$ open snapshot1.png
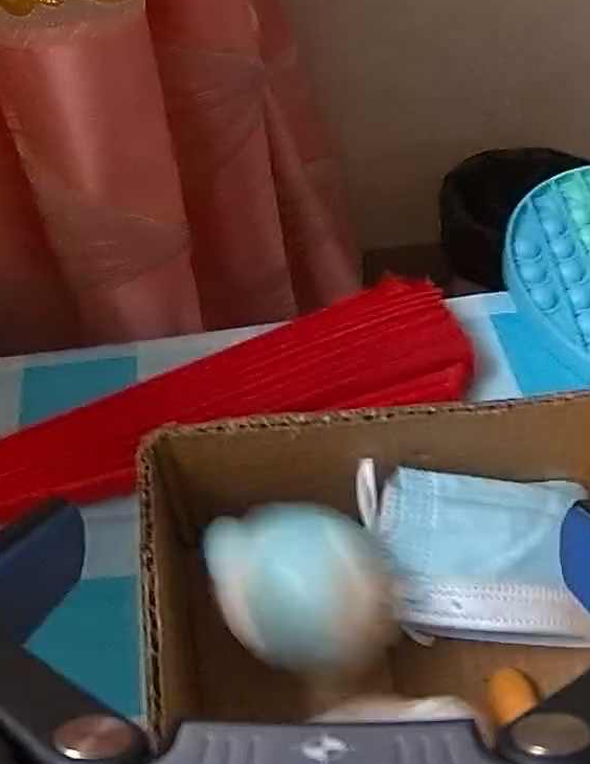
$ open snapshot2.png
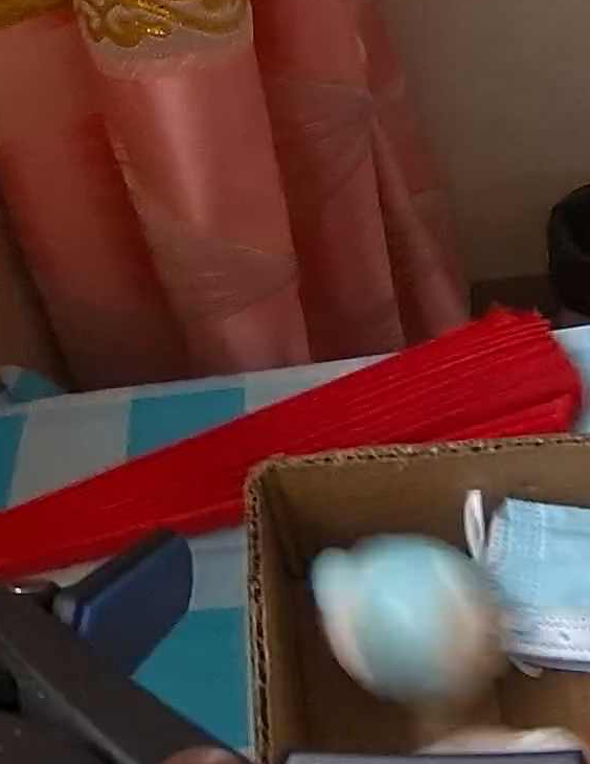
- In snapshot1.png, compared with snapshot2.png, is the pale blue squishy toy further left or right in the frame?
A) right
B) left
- B
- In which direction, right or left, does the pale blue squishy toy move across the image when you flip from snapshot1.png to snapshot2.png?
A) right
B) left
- A
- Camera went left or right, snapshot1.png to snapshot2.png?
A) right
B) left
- B
